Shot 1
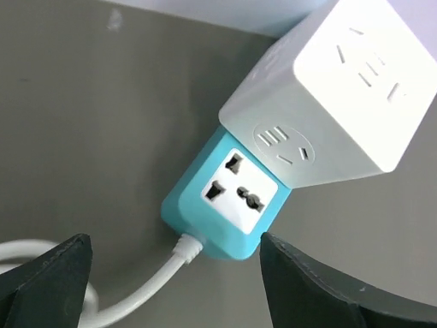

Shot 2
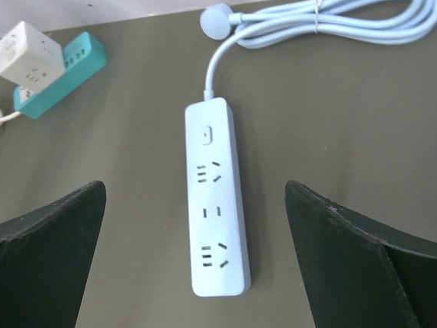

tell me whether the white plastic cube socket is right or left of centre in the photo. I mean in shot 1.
Right.
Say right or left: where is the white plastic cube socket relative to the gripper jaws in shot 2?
Left.
